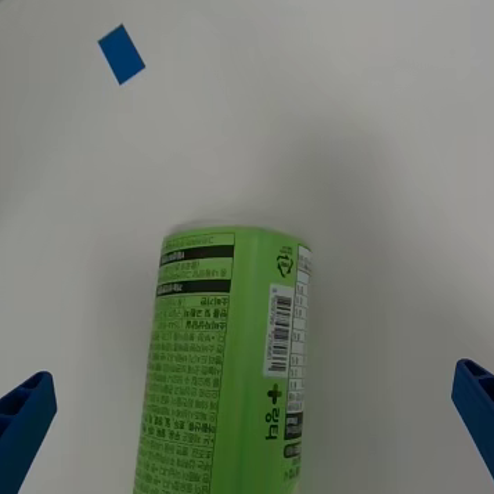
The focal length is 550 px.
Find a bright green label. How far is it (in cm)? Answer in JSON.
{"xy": [223, 446], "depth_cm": 18.6}
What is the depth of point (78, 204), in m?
0.304
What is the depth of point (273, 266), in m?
0.204
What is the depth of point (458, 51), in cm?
26.1
